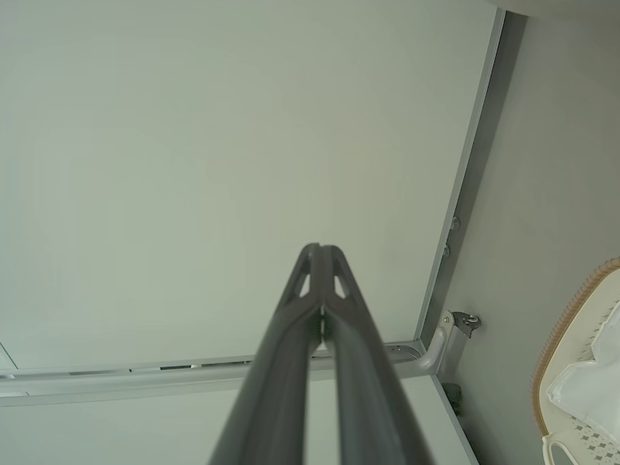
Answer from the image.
Weighing the spot at [22, 174] against the spot at [16, 52] for camera distance, the nearer is the spot at [16, 52].
Weighing the spot at [82, 445] against the spot at [587, 410] for camera distance, the nearer is the spot at [587, 410].
Weighing the spot at [321, 181] against the spot at [113, 362] for camera distance, the nearer is the spot at [321, 181].
